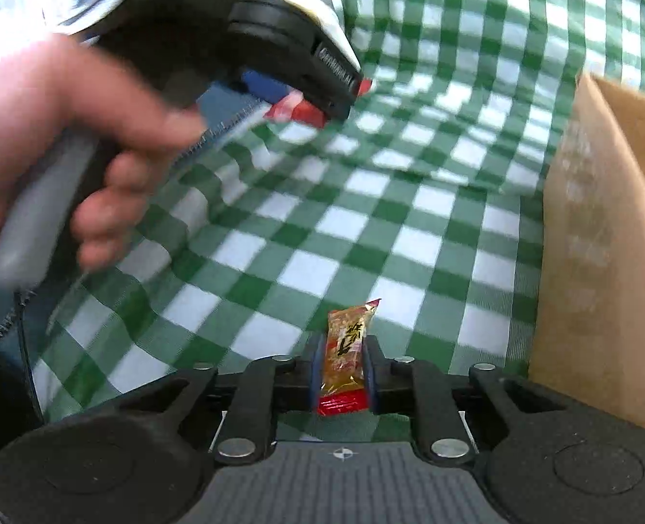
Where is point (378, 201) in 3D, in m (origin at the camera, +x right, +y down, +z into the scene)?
(0.047, -0.051, 0.302)

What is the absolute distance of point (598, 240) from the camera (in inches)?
5.35

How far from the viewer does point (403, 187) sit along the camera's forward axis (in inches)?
12.39

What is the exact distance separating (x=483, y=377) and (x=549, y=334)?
0.422ft

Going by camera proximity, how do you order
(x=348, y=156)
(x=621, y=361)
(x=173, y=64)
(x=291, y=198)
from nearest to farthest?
(x=621, y=361) → (x=173, y=64) → (x=291, y=198) → (x=348, y=156)

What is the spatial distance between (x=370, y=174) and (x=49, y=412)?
1.064 feet

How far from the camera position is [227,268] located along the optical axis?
25.6 cm

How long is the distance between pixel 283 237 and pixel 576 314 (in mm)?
207

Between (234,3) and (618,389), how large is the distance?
182 mm

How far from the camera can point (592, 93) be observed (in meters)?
0.177

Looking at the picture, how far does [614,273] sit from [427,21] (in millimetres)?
466

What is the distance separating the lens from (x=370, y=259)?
0.842 feet

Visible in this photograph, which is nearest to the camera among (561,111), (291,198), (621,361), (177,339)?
(621,361)

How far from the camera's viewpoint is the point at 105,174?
0.109 m

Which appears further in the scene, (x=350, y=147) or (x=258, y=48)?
(x=350, y=147)

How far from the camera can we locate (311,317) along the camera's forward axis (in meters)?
0.224

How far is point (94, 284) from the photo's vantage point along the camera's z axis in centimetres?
21.9

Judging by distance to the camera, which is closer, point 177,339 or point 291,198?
point 177,339

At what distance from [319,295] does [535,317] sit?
0.149 meters

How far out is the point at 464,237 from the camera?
271mm

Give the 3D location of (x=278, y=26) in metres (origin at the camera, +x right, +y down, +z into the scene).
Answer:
(-0.016, -0.080, 0.105)

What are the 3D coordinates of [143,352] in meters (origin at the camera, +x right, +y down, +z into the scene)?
(-0.115, 0.057, 0.206)

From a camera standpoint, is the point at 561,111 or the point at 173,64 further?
the point at 561,111
